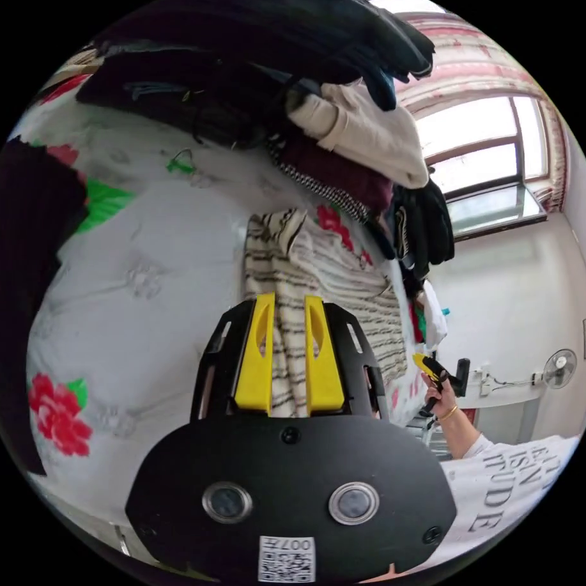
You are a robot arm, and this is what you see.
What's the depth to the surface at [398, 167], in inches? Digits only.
8.9
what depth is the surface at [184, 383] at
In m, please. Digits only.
0.130
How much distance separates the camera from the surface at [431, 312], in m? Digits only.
0.742
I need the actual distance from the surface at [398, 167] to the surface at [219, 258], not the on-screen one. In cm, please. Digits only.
31.0
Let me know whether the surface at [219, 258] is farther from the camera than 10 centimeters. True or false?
True
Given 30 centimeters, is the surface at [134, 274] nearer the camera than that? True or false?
True
